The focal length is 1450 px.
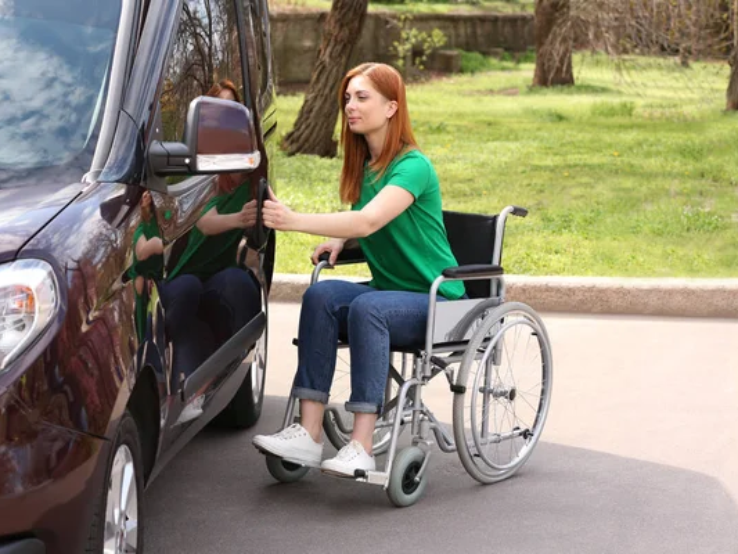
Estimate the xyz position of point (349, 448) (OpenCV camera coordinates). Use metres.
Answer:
(-0.07, 0.58, 4.91)

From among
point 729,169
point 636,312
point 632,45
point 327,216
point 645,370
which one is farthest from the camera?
point 632,45

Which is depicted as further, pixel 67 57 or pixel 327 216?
pixel 327 216

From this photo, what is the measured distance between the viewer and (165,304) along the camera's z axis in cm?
405

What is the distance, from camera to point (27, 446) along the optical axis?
10.1 ft

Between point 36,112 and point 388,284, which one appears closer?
point 36,112

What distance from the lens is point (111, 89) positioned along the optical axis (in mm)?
4011

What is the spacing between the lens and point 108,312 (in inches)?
137

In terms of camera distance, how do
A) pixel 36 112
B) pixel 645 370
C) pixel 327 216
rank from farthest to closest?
pixel 645 370, pixel 327 216, pixel 36 112

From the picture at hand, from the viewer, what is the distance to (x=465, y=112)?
73.0ft

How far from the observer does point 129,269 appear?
12.1 feet

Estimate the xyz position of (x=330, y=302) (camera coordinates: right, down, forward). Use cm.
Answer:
(-14, 9, 506)

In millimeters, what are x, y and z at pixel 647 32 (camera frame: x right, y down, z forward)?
(4357, -3826, 22704)

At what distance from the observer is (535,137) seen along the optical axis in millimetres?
18015

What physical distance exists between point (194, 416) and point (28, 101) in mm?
1137

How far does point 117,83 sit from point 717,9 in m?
22.4

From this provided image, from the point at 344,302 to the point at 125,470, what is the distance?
1492 mm

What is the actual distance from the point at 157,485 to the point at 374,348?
105 cm

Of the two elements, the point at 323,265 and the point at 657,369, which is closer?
the point at 323,265

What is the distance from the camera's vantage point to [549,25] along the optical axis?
25414 mm

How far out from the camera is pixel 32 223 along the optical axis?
10.9ft

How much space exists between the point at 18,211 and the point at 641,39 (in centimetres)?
2192

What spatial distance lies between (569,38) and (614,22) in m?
1.42
